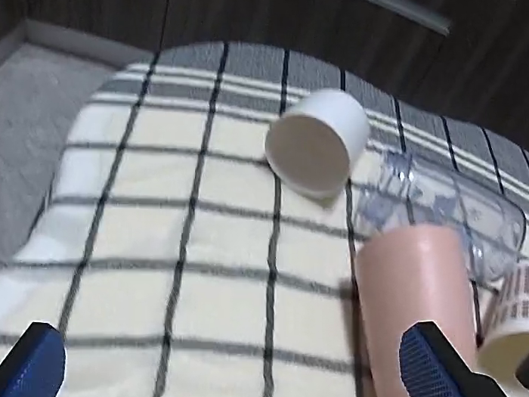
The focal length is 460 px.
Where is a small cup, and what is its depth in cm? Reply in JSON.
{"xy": [314, 144], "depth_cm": 32.9}
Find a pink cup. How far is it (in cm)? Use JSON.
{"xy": [411, 274], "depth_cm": 25.4}
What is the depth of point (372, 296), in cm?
26.7
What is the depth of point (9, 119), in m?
0.989
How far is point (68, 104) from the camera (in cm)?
106.0
